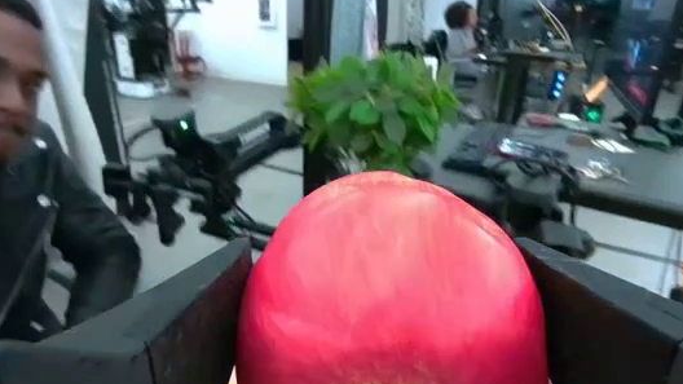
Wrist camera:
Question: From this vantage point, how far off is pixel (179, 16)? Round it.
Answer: Approximately 504 cm.

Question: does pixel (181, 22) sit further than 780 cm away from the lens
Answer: No

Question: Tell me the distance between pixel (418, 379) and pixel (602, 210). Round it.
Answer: My estimate is 95 cm.

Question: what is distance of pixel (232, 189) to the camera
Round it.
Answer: Maybe 88 cm.

